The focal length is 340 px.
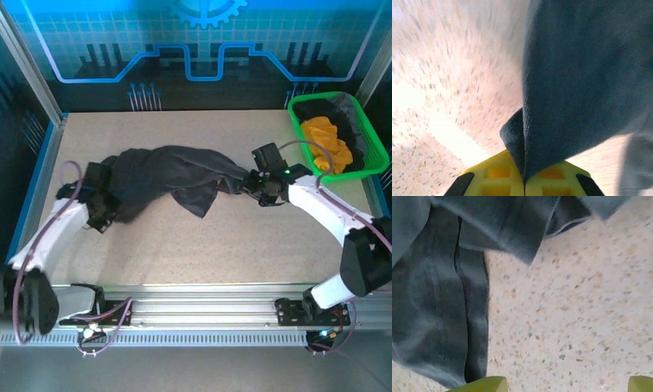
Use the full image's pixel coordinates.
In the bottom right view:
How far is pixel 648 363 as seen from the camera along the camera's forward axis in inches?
7.66

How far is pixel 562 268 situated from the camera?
0.21 m

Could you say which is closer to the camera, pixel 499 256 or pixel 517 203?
pixel 517 203

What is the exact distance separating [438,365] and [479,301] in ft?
0.20

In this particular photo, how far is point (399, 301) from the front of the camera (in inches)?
10.56

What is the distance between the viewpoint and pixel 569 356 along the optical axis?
221mm

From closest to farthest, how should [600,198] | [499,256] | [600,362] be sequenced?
[600,198] < [600,362] < [499,256]

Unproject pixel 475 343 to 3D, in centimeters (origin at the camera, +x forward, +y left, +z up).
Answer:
(25.6, 3.3, -3.6)

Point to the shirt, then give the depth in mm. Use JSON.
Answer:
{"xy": [414, 230], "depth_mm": 242}

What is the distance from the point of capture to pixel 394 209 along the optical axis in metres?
0.24

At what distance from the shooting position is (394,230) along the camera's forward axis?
0.24 m

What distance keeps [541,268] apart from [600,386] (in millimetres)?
83

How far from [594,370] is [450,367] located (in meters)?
0.11

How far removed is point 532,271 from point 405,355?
0.413ft

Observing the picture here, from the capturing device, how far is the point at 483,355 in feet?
0.84

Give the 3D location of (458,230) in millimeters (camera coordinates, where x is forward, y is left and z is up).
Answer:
(235, 43, 44)

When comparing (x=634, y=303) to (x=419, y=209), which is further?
(x=419, y=209)

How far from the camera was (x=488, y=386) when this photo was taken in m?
0.09
